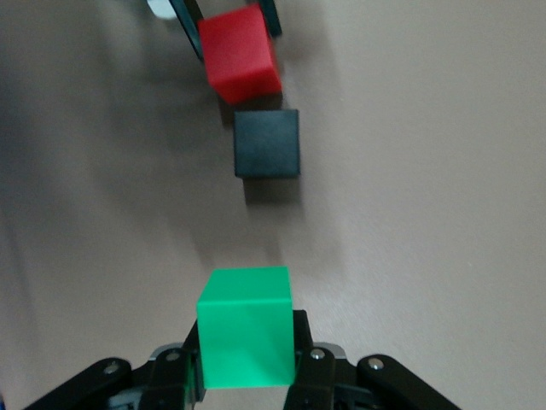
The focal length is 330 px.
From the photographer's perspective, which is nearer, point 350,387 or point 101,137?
point 350,387

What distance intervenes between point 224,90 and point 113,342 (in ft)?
0.57

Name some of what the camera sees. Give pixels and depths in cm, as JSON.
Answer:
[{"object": "red cube", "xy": [239, 54], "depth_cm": 17.1}, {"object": "black cube", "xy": [267, 142], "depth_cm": 15.9}, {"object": "green cube", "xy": [246, 338], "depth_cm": 11.5}]

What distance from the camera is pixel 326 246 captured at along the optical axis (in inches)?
8.13

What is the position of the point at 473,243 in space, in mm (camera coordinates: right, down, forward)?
(124, 23, 204)

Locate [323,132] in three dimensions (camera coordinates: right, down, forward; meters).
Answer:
(0.030, -0.046, 0.205)

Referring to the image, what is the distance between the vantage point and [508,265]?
0.20 meters

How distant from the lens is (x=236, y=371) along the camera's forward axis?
0.378 ft

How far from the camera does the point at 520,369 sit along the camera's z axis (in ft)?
0.67

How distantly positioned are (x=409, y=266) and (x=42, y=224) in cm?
23.6

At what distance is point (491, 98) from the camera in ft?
0.66

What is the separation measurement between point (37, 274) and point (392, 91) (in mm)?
255

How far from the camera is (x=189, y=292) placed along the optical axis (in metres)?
0.21

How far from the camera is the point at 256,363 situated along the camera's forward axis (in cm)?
11.5

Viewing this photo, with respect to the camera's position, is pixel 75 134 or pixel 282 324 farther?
pixel 75 134

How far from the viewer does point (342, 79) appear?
204 millimetres

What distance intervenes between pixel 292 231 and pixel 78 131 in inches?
5.94
